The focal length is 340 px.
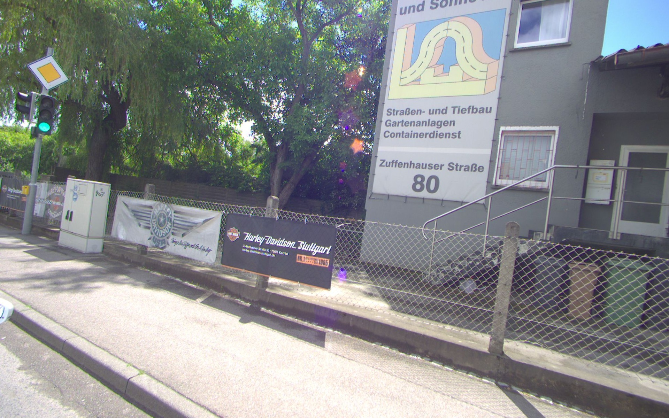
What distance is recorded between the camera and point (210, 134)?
72.3ft

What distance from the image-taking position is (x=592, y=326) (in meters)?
5.44

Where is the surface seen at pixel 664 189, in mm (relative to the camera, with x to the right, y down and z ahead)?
(7937, -679, 8309)

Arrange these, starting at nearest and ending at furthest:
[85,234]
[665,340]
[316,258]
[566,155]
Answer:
1. [316,258]
2. [665,340]
3. [85,234]
4. [566,155]

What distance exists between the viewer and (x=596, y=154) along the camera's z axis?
25.5ft

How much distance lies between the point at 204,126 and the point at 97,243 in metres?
16.8

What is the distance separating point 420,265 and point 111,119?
18.2m

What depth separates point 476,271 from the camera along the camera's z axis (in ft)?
22.4

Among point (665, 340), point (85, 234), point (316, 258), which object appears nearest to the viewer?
point (316, 258)

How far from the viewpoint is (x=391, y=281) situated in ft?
23.9

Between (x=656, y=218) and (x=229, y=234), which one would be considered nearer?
(x=229, y=234)

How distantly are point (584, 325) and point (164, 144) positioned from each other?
17.9 metres

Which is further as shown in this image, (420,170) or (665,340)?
(420,170)

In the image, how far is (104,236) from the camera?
6862mm

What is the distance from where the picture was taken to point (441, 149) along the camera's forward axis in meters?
8.97

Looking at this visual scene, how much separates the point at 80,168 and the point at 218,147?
7.63 m

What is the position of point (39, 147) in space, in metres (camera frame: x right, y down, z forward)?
(-25.59, -5.88, 29.69)

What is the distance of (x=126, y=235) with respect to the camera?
6.59m

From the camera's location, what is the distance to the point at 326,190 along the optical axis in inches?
686

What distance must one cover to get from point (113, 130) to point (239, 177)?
7.37 metres

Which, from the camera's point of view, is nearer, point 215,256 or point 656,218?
point 215,256

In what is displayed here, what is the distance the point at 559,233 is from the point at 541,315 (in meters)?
1.48

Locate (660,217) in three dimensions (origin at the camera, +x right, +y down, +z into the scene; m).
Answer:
(7.83, -0.01, 8.30)
